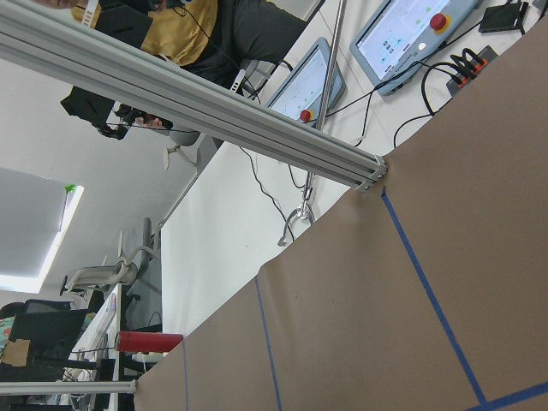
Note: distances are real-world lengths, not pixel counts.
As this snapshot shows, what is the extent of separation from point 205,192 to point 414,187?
1.051 metres

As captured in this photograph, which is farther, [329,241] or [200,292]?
[200,292]

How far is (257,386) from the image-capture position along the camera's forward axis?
0.851 m

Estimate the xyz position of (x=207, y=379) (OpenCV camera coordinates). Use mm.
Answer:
(-174, 453, 1022)

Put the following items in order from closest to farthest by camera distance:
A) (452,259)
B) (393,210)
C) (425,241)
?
(452,259), (425,241), (393,210)

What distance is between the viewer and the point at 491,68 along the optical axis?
1.891 feet

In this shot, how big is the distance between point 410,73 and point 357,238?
36.2cm

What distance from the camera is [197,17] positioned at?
1.470 m

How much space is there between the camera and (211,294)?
1.323m

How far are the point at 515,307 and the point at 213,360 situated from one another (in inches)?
29.77

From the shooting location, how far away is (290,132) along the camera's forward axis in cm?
56.8

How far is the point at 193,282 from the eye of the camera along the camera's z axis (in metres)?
1.453

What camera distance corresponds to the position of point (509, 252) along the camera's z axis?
50.0 cm

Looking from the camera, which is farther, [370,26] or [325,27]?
[325,27]

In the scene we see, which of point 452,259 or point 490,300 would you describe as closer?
point 490,300

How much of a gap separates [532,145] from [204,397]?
0.919 meters

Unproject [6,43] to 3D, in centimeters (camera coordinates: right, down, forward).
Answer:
(-26.8, -16.1, 39.3)

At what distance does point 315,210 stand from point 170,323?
0.859 metres

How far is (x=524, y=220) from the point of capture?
1.621 ft

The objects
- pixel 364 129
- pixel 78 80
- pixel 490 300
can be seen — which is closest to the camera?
pixel 78 80

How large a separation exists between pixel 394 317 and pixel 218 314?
0.564 meters

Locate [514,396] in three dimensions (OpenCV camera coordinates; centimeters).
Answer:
(27.8, 22.4, 45.8)

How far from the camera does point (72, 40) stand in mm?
406
